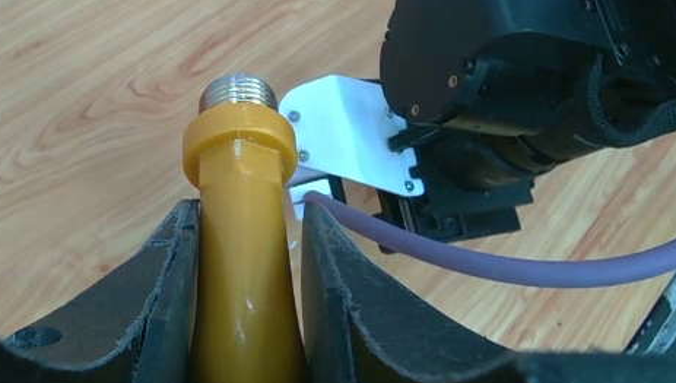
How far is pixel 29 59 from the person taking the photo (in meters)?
0.42

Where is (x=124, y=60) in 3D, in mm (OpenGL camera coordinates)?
(-157, 96, -444)

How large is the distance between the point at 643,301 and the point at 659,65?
318 mm

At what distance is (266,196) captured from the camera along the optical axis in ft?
0.44

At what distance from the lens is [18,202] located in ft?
1.26

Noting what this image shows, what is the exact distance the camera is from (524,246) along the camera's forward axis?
1.605 ft

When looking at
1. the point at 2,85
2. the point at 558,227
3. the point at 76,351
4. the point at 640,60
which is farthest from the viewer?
the point at 558,227

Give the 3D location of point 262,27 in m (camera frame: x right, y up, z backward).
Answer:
(-0.061, 0.131, -0.491)

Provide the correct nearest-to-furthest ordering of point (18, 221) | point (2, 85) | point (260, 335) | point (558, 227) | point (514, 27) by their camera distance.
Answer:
point (260, 335) < point (514, 27) < point (18, 221) < point (2, 85) < point (558, 227)

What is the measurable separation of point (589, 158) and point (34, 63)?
0.44m

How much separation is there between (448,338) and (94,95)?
0.40 metres

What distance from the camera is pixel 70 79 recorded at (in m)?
0.43

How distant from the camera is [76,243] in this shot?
0.39 m

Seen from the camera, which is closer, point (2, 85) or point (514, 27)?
point (514, 27)

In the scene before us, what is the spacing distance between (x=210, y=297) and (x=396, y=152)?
0.21m

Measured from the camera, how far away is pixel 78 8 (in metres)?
0.45

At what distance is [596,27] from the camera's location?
0.22m

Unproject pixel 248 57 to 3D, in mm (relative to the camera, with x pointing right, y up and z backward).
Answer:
(-69, 103, -476)

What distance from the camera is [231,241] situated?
0.411 ft

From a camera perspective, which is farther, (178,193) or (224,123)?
(178,193)

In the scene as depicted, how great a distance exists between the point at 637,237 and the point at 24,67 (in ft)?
1.57

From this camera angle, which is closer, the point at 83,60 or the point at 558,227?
the point at 83,60
